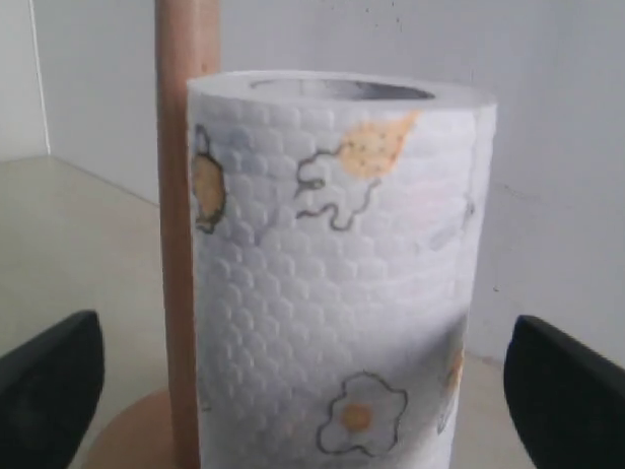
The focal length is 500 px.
[INFO] sensor-to-surface at (426, 381) distance: 11.9 cm
[INFO] the roll seen at (334, 276) observed depth: 10.4 cm
